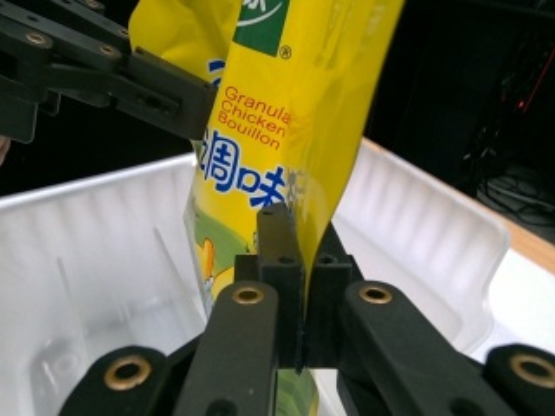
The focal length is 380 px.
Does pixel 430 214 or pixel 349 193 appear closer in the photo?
pixel 430 214

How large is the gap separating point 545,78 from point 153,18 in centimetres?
188.5

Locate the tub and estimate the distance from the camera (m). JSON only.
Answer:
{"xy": [30, 286], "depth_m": 0.188}

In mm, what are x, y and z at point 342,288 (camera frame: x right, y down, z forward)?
(13, 17, 78)

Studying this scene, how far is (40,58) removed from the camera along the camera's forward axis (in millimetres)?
110

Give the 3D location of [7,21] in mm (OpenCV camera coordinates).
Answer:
(-82, -57, 109)

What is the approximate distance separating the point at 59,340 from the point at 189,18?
0.189 m

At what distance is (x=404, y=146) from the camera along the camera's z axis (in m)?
1.554

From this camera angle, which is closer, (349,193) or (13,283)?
(13,283)

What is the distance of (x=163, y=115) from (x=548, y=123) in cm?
187.6

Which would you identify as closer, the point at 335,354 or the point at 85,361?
the point at 335,354

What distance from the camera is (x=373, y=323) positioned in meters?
0.063

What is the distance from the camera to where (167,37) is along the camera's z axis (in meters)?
0.137

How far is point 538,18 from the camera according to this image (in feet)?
2.784

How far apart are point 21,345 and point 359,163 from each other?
0.227 metres

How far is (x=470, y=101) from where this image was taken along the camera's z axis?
1.347 meters

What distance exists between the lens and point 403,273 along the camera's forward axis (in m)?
0.231

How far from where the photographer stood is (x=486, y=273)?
0.645 feet
